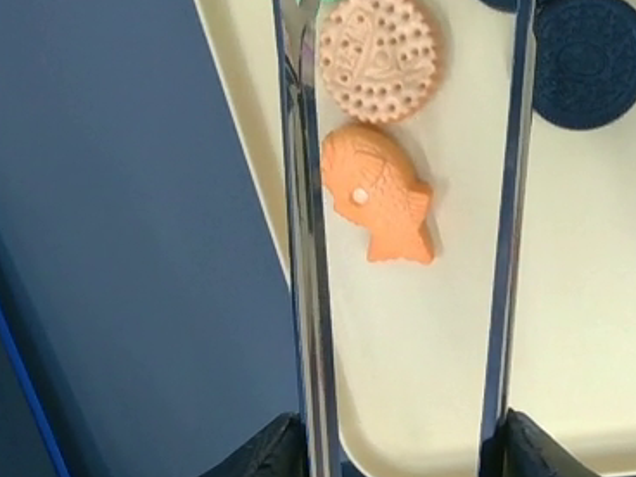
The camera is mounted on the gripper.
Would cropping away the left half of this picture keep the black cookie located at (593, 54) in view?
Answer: Yes.
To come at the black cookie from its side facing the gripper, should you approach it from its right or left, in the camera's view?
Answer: Left.
